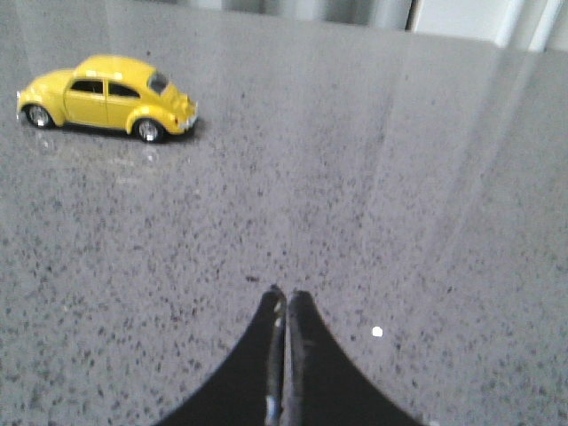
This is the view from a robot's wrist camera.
Not the length, the width: how wide is the yellow beetle (centimetres)? Just the number.
=> 4.6
